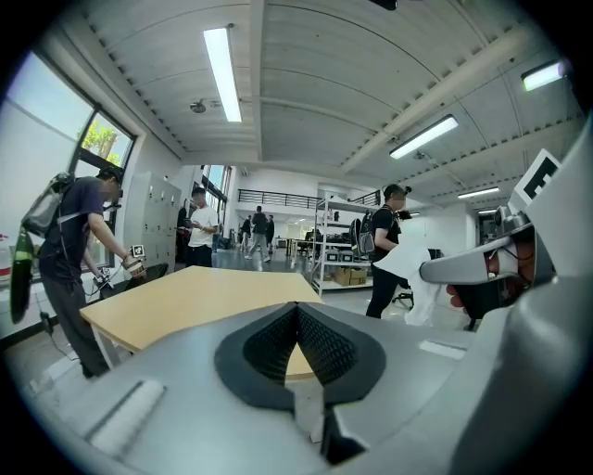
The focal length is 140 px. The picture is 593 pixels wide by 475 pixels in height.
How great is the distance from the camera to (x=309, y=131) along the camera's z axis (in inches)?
77.63

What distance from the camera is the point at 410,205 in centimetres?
477.7

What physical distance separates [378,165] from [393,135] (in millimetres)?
1228

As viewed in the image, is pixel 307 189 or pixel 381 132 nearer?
pixel 381 132

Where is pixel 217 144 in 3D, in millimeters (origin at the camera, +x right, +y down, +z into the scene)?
(-1571, -1834, 2270)

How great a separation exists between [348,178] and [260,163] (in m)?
2.08

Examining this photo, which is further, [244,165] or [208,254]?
[244,165]

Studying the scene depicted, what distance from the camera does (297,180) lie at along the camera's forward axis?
17.443 ft

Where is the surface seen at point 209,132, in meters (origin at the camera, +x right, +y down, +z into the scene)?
(-1.515, -1.829, 1.883)

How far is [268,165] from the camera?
2.78m

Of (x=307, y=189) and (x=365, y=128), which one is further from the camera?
(x=307, y=189)

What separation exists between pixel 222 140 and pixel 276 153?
3.623 feet

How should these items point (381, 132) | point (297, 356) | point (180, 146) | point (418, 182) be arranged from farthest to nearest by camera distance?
point (418, 182) > point (180, 146) > point (381, 132) > point (297, 356)

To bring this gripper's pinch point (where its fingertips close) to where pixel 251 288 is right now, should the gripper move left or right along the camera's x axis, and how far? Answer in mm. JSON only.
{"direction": "left", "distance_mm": 277}

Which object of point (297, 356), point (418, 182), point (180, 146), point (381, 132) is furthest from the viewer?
point (418, 182)

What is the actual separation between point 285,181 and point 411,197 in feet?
14.66

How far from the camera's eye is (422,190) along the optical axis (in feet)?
10.67

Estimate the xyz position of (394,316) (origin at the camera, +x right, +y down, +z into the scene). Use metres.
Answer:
(1.433, 1.181, 1.628)

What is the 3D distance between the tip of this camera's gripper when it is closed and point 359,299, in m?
2.72

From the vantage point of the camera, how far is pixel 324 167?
9.749 ft

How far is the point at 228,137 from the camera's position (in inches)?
82.82

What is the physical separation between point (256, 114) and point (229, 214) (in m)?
4.07

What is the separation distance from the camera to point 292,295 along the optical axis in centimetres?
73.4

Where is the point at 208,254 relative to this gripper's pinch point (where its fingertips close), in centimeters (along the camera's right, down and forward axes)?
(-124.1, 20.5, 164.8)

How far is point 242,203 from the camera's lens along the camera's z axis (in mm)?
5043

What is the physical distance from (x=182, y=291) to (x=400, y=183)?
4.79 m

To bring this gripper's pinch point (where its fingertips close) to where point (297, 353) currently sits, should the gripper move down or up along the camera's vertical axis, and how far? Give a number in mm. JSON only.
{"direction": "down", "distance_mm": 323}
